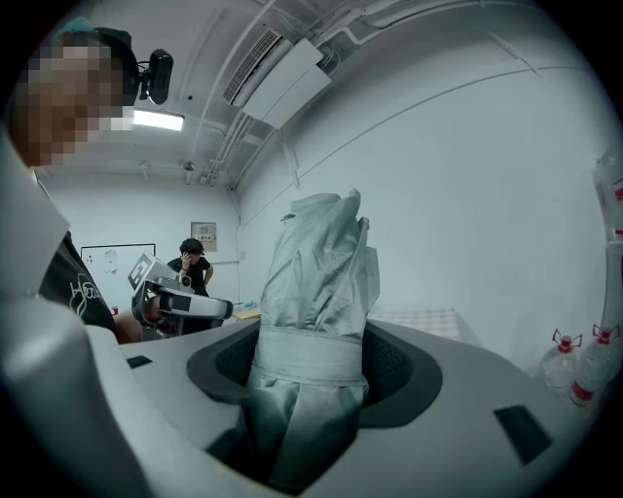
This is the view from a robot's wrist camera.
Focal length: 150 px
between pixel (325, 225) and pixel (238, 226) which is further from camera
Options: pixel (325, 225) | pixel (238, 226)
pixel (238, 226)
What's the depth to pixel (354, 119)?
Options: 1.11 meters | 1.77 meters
1.11 meters
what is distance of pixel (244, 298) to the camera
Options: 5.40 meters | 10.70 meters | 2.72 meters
2.72 meters
